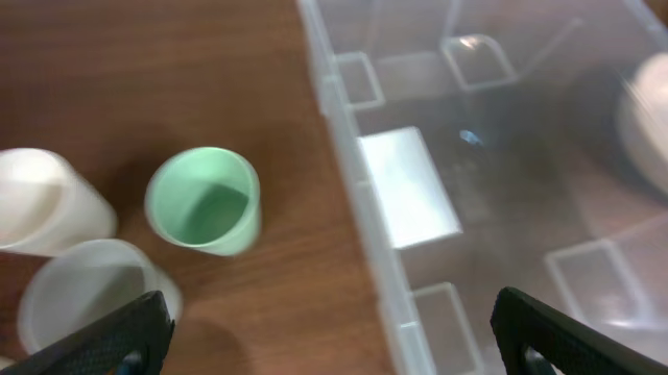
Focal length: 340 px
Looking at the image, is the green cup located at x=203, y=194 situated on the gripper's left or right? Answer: Left.
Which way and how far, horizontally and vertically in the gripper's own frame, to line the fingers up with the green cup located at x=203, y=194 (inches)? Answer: Left 4.7 in, then down 2.7 in.
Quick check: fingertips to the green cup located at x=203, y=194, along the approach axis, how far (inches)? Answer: Approx. 8.0 in.
